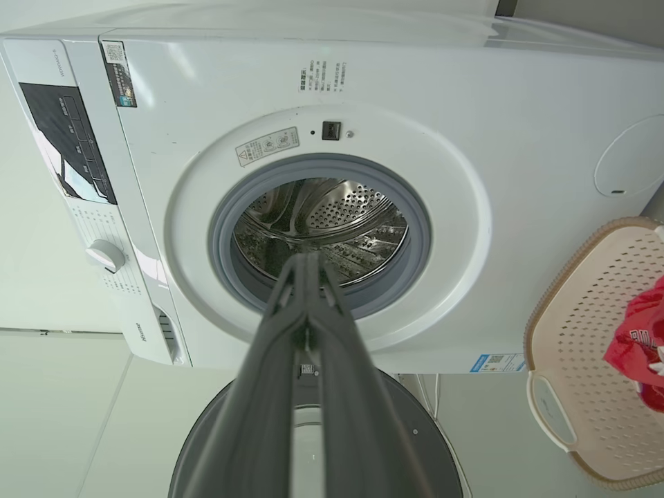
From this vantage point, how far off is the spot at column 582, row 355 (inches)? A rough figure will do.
22 in.
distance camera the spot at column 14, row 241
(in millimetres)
1057 mm.
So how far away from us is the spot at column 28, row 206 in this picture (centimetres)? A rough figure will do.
98 cm.
